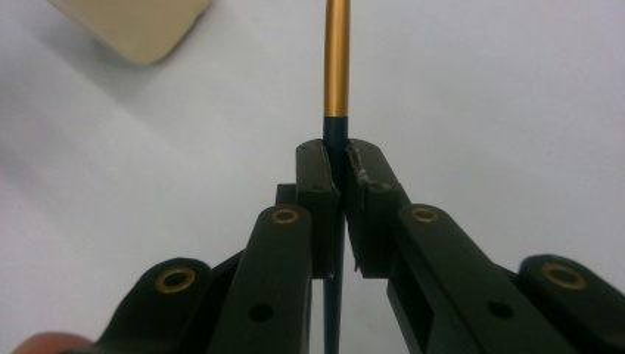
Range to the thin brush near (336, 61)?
Roughly 0.082 meters from the viewpoint.
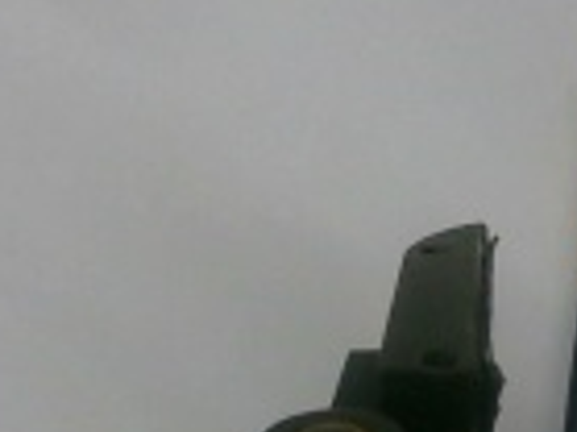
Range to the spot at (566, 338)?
Roughly 0.158 meters from the viewpoint.
